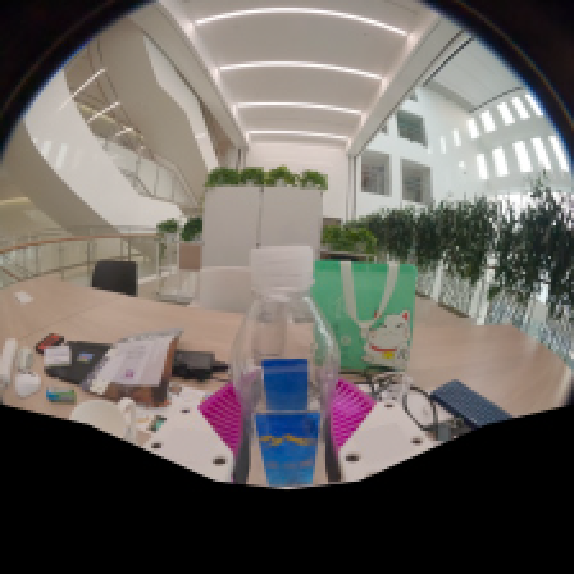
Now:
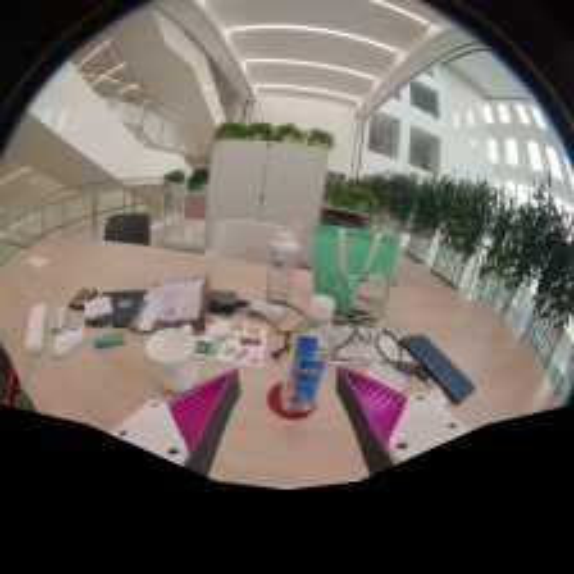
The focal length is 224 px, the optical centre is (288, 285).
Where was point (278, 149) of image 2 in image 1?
[270, 194]
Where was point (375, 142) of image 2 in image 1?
[367, 182]
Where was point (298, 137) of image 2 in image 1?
[291, 180]
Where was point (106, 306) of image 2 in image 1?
[65, 357]
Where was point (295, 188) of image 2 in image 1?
[291, 234]
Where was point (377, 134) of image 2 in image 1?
[369, 173]
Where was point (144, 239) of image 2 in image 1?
[131, 289]
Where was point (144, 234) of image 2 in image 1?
[131, 283]
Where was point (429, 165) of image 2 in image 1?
[422, 197]
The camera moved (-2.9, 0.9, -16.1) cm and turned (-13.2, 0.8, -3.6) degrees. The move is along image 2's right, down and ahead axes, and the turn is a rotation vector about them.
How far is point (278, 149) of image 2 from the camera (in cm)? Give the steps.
In image 1: (270, 194)
Lens distortion: too large to triangulate
Depth: about 246.5 cm
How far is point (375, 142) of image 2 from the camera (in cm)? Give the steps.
In image 1: (367, 182)
Lens distortion: too large to triangulate
Depth: about 541.2 cm
